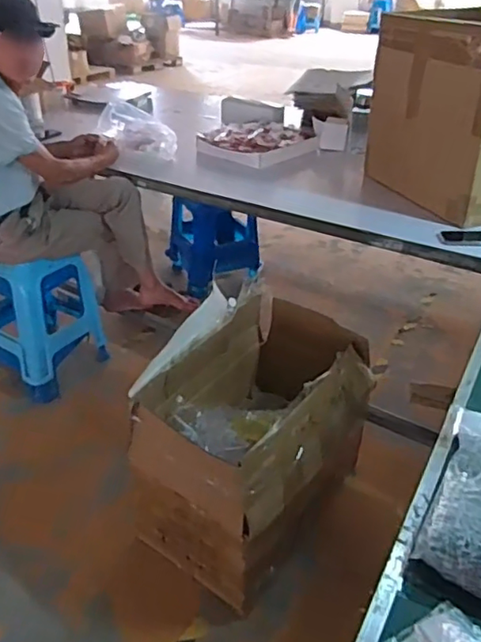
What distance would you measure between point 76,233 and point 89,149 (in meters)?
0.436

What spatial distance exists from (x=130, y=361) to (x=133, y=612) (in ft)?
3.370

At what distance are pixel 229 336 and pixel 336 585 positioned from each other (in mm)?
721

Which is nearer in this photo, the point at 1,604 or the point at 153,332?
the point at 1,604

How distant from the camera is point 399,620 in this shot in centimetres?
68.2

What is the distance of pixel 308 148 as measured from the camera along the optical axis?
2.095 m

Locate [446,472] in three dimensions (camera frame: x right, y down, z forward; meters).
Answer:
(0.295, 0.214, 0.853)

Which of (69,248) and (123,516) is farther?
(69,248)

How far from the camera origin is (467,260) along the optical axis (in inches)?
56.30

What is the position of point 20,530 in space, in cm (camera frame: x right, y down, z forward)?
(-64.6, 60.5, 168.2)

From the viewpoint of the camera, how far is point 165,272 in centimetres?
296.1

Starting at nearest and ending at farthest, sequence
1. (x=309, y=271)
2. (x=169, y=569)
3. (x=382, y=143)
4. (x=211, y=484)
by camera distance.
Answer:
(x=211, y=484)
(x=169, y=569)
(x=382, y=143)
(x=309, y=271)

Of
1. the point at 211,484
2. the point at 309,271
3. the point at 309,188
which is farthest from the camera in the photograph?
the point at 309,271

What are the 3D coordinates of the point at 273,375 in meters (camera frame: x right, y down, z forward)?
(0.101, 0.167, 1.828)

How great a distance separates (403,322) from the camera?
250.4 cm

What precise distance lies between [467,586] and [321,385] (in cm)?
76.3

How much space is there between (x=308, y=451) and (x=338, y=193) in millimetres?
1192

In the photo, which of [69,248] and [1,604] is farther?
[69,248]

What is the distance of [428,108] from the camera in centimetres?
156.8

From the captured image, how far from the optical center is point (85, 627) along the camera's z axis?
1407mm

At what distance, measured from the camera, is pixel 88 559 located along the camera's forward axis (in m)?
1.500

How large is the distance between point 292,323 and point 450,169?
24.47 inches

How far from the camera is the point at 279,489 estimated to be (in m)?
1.338
